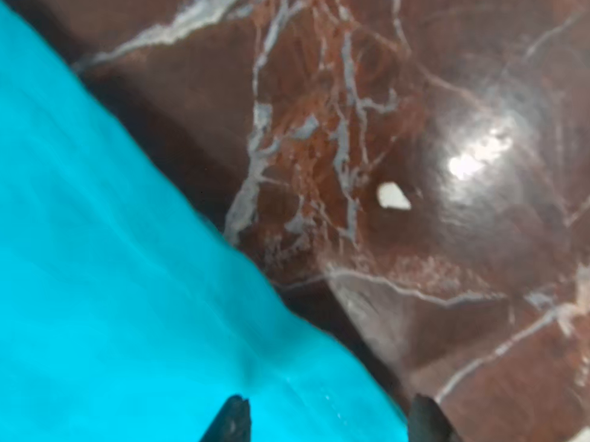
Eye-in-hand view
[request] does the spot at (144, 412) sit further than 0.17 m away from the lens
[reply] nope
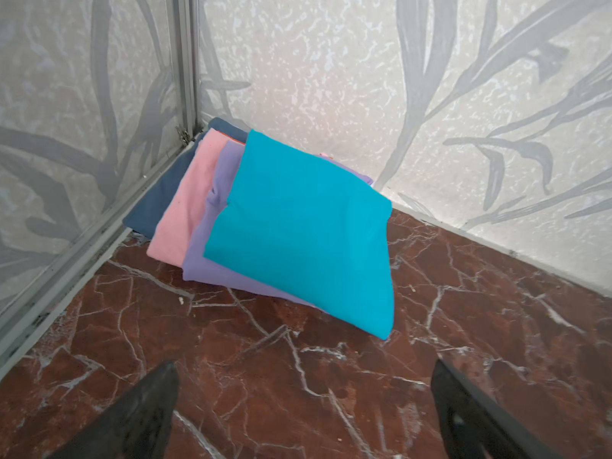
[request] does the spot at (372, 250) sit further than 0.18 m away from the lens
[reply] yep
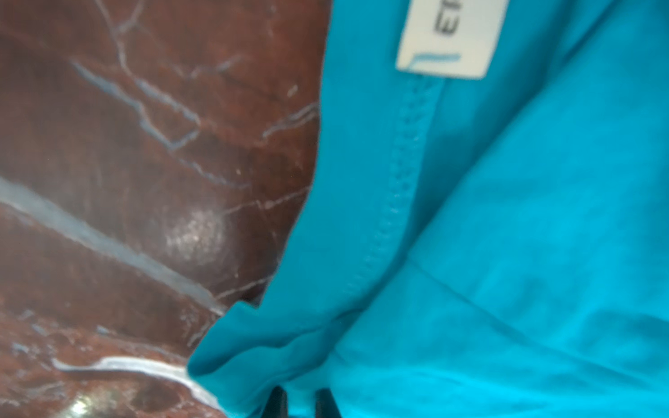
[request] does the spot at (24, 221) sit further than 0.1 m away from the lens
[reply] nope
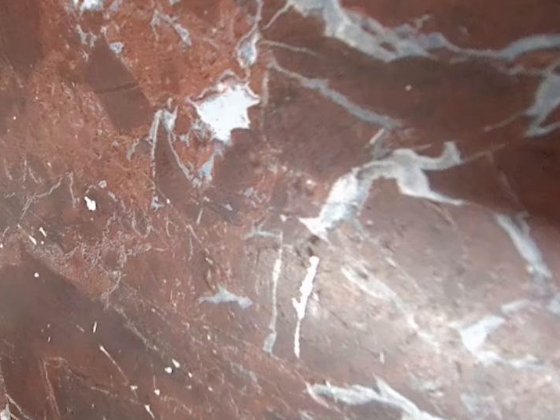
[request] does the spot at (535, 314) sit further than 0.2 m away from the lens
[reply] nope
